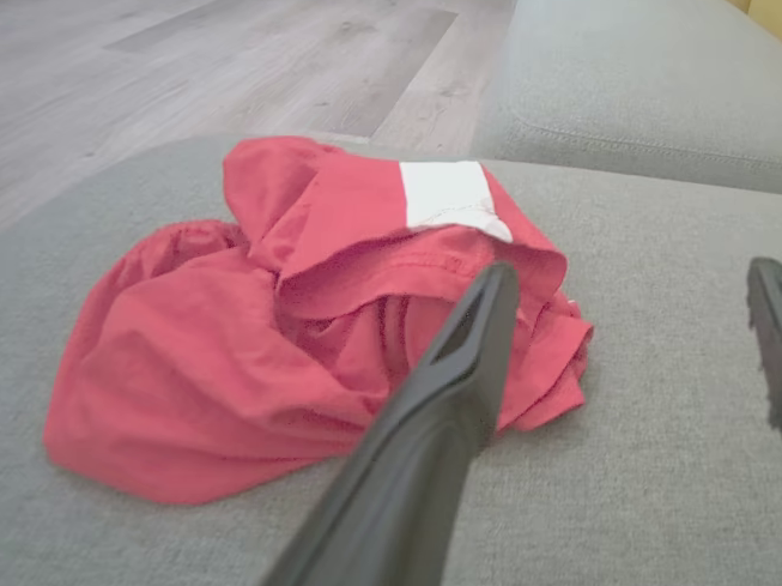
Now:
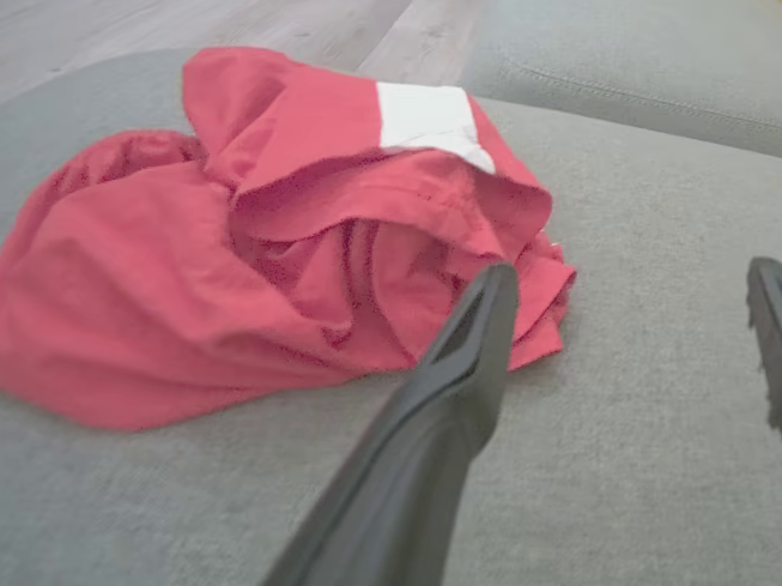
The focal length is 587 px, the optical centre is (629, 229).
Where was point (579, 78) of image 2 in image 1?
[586, 132]
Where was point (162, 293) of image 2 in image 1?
[219, 375]
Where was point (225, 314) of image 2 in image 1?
[276, 391]
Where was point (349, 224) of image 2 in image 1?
[383, 300]
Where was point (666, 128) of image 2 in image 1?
[674, 173]
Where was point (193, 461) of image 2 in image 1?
[251, 530]
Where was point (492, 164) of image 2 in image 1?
[509, 233]
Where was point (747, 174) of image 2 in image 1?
[753, 216]
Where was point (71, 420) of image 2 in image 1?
[139, 497]
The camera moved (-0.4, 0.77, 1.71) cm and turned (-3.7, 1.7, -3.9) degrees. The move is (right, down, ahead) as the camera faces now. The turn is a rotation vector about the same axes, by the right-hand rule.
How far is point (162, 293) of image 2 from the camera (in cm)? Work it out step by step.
Same point in image 1: (219, 375)
Lens distortion: too large to triangulate
Estimated depth ≈ 17.1 cm
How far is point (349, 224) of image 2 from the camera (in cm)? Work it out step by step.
Same point in image 1: (383, 300)
Lens distortion: small
With the camera's turn undone = (383, 300) rotated by (3.7, -1.7, 3.9) degrees = (360, 245)
Shift in y = 245 − 224 = 21 px
Pixels from centre = 245 − 229 = 16 px
Depth = (focal length × move down − pixels from centre × move ahead) / shift = (587 × 0.77 − 16 × 1.71) / 21 = (451.99 − 27.36) / 21 = 424.63 / 21 = 20.2 cm
